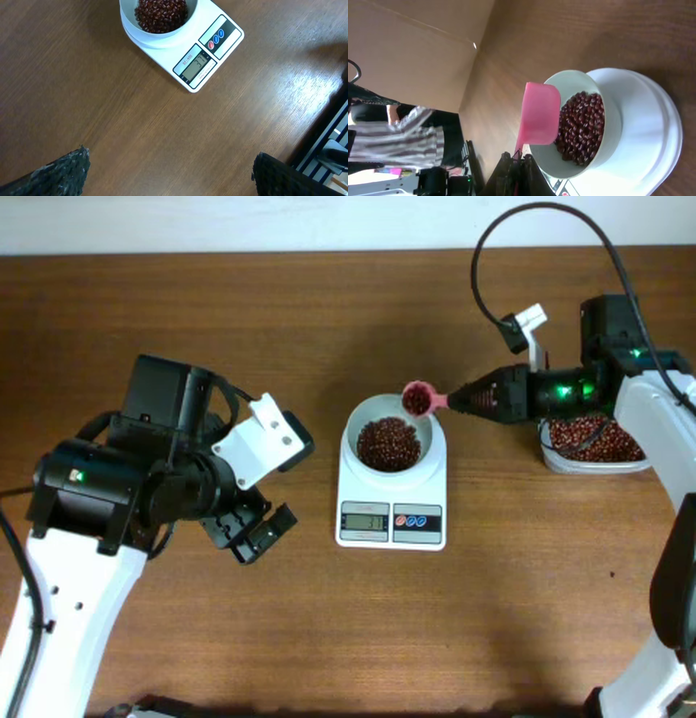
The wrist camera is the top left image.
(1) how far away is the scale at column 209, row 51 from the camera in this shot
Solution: 33.0 centimeters
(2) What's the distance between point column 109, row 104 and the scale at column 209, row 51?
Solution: 21.8 centimeters
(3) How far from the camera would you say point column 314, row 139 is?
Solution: 32.6 centimeters
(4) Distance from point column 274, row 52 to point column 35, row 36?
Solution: 48.0 centimeters
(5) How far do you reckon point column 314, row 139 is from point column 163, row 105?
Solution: 29.0 centimeters
